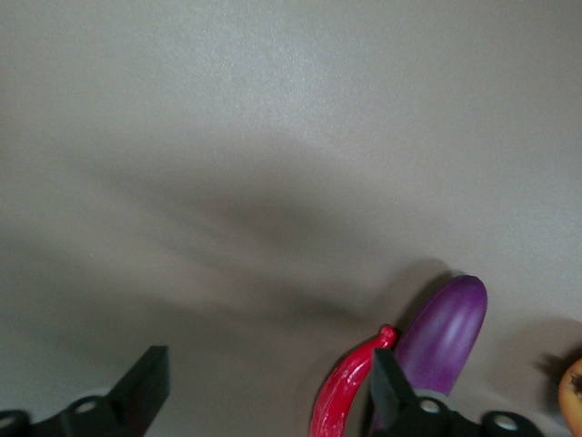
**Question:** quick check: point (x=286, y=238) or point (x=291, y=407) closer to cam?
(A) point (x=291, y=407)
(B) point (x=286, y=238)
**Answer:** B

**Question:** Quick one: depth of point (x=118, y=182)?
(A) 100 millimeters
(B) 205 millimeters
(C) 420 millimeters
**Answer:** B

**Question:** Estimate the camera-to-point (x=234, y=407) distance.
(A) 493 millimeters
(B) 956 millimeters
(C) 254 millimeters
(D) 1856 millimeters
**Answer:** C

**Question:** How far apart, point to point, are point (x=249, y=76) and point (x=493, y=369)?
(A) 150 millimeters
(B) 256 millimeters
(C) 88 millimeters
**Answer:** B

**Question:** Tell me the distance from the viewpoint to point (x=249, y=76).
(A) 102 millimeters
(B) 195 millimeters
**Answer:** B

